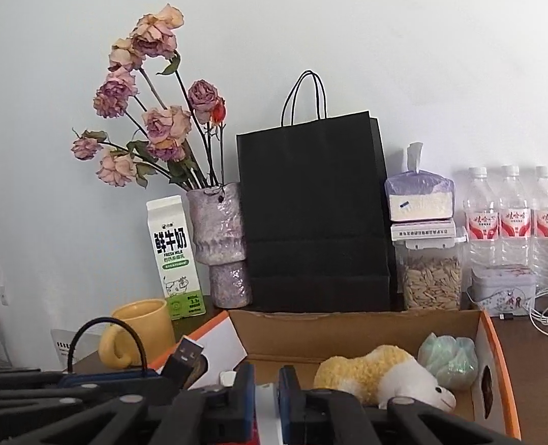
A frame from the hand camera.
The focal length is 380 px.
Q: What is the depth value of the spot at pixel (264, 344)?
A: About 18.7 in.
Q: What's the camera-distance offset of the spot at pixel (11, 125) beyond the spot at pixel (159, 240)?
A: Depth difference is 18.0 in.
Q: Is the spot at pixel (431, 302) in excess of 50 in from the lens?
A: nope
Q: The spot at pixel (454, 91) — depth?
A: I'd estimate 23.5 in.
Q: Need depth of the spot at pixel (479, 235) from the camera.
A: The camera is 22.3 in from the spot at pixel (479, 235).
Q: How much distance separates the camera from the spot at pixel (478, 17)?
A: About 21.7 in from the camera.
Q: Compute the norm of the vector from the spot at pixel (454, 91) to the spot at pixel (478, 17).
A: 6.5 in
